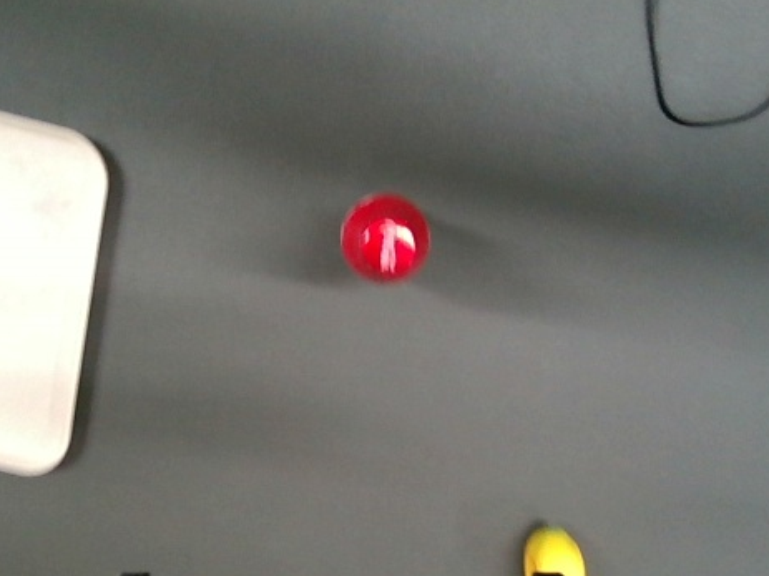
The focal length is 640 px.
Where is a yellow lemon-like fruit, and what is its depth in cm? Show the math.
Pixel: (553, 551)
Edge pixels: (525, 567), (585, 567)
Apparent span = 585 - 525 = 60 px
Actual span ≈ 4.5 cm
Distance = focal length · actual span / apparent span = 640 · 4.5 / 60 = 48.0 cm
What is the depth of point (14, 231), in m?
0.469
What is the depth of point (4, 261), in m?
0.474
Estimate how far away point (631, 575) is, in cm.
53.5
